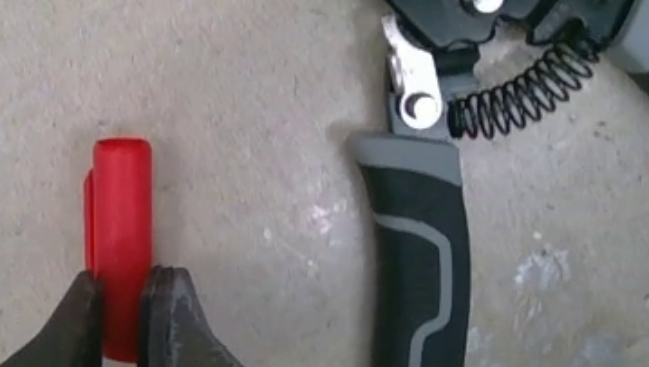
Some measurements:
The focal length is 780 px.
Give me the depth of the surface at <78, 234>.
Depth: 15.0 centimetres.

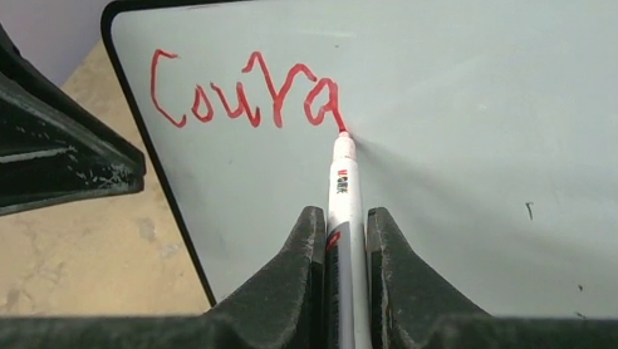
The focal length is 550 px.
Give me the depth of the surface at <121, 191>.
Depth: 26.3 centimetres.

